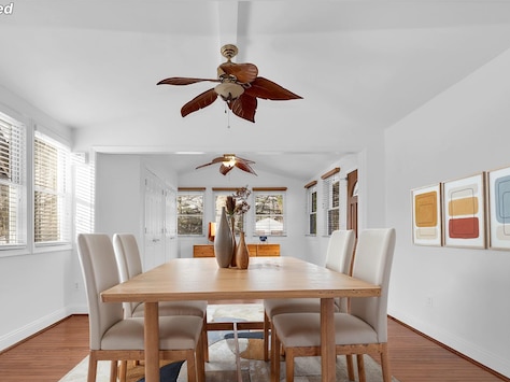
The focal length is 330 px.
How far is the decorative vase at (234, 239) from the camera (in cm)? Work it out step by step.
Opposite edges: (233, 215), (233, 267)
Actual span ≈ 37.4 cm
Apparent span = 267 - 215 = 52 px
Distance from the camera = focal length × actual span / apparent span = 330 × 37.4 / 52 = 237.3 cm
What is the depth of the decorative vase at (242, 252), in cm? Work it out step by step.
Opposite edges: (241, 231), (241, 269)
Actual span ≈ 25.7 cm
Apparent span = 269 - 231 = 38 px
Distance from the camera = focal length × actual span / apparent span = 330 × 25.7 / 38 = 223.2 cm
